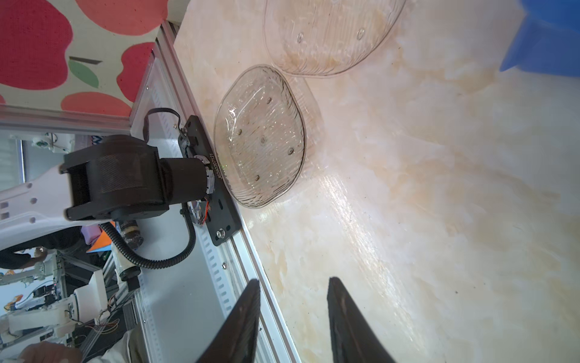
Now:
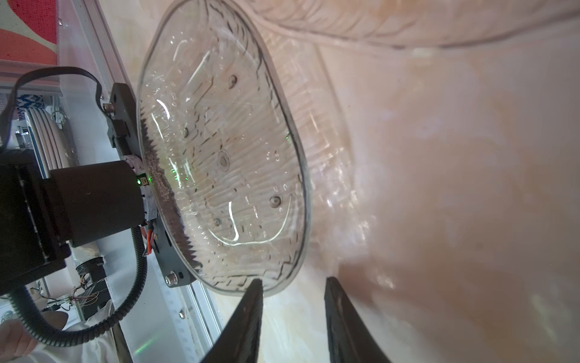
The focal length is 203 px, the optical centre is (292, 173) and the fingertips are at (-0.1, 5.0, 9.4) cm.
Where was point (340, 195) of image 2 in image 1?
[319, 138]
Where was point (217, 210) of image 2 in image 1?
[257, 170]
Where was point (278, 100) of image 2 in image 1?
[293, 102]
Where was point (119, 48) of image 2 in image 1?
[195, 96]
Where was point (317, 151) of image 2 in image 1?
[308, 121]
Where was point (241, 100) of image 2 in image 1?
[272, 108]
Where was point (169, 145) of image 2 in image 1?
[229, 141]
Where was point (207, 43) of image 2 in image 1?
[257, 84]
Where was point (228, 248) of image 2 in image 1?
[263, 191]
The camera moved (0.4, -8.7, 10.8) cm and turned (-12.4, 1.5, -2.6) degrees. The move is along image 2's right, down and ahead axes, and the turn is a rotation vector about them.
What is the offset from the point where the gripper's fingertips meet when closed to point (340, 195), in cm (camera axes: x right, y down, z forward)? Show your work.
In image 1: (319, 138)
Lens distortion: small
Corrected for the turn = (319, 138) rotated by (12.4, -1.5, 2.6) degrees = (318, 92)
Disparity in y = 92 - 195 = -103 px
Pixels from centre = 92 - 173 = -81 px
Depth = (focal length × move down - pixels from centre × move ahead) / disparity = (203 × (-8.7) - (-81) × 10.8) / (-103) = (-1766.1 - (-874.8)) / (-103) = -891.3 / (-103) = 8.7 cm
Right of the camera = (x - centre x) × depth / focal length = (340 - 292) × 8.7 / 203 = 2.1 cm
Down from the camera = (y - centre y) × depth / focal length = (195 - 173) × 8.7 / 203 = 0.9 cm
Offset = (right, down, depth) - fingertips = (2.1, 0.9, 8.7) - (-0.1, 5.0, 9.4) = (2.2, -4.1, -0.7) cm
If I closed now, would that point be between the fingertips? no
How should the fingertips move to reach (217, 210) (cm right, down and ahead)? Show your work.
In image 1: (257, 170)
Lens distortion: small
Corrected for the turn = (257, 170) rotated by (12.4, -1.5, 2.6) degrees = (252, 123)
Disparity in y = 123 - 210 = -87 px
Pixels from centre = 123 - 173 = -50 px
Depth = (focal length × move down - pixels from centre × move ahead) / disparity = (203 × (-8.7) - (-50) × 10.8) / (-87) = (-1766.1 - (-540)) / (-87) = -1226.1 / (-87) = 14.1 cm
Right of the camera ≈ -5.3 cm
Down from the camera ≈ 2.4 cm
Offset = (right, down, depth) - fingertips = (-5.3, 2.4, 14.1) - (-0.1, 5.0, 9.4) = (-5.2, -2.6, 4.7) cm
If I closed now, would that point be between the fingertips? no
